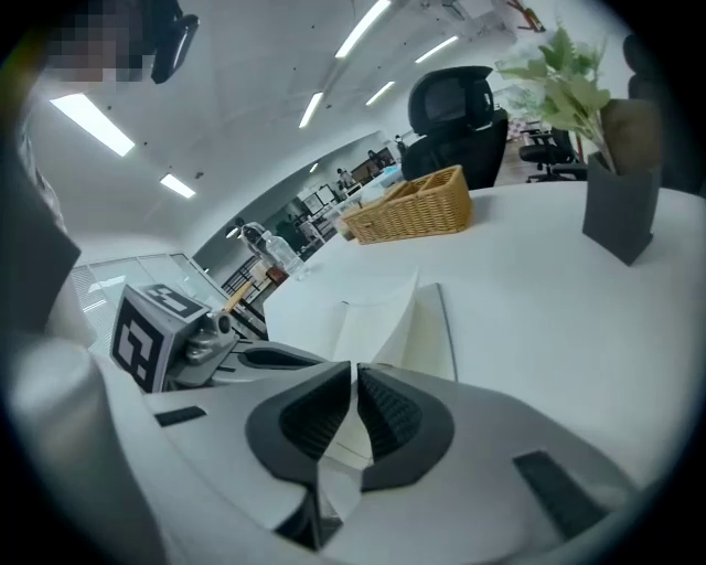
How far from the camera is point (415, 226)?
31.7 centimetres

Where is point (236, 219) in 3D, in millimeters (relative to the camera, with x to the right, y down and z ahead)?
(-3297, -1651, 3859)

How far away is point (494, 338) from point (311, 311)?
33.1cm

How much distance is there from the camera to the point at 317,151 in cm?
405.8

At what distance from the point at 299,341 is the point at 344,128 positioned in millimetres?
6080

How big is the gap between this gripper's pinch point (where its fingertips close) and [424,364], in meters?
0.091

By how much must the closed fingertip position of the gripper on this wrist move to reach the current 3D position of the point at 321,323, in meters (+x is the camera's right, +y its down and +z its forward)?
(-0.058, 0.033, 0.200)

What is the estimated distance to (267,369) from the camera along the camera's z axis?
0.368 feet

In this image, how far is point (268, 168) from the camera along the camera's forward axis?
3622 mm

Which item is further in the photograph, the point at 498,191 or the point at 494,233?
the point at 498,191

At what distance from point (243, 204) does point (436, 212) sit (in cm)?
492.4

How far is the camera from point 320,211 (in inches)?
163.85

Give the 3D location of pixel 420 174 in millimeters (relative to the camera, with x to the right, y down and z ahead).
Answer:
(176, -281, 388)

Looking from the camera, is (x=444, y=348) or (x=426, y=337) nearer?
(x=444, y=348)

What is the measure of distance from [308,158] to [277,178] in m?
1.065

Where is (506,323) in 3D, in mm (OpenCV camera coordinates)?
(147, 44, 125)

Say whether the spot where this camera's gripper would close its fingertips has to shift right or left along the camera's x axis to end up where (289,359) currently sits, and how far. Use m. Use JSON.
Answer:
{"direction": "left", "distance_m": 0.059}

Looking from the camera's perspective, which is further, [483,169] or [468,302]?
[483,169]

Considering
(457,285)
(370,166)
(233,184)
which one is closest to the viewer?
(457,285)

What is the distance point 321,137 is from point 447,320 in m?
5.723

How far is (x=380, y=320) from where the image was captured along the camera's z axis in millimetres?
223

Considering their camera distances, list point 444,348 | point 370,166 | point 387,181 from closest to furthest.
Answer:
point 444,348, point 387,181, point 370,166

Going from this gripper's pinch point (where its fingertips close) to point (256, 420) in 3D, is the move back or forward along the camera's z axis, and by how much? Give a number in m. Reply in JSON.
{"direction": "back", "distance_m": 0.066}

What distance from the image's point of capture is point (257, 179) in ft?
11.809

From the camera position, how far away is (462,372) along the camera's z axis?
0.122 m

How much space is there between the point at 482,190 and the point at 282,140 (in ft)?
17.135

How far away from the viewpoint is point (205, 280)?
10.928 feet
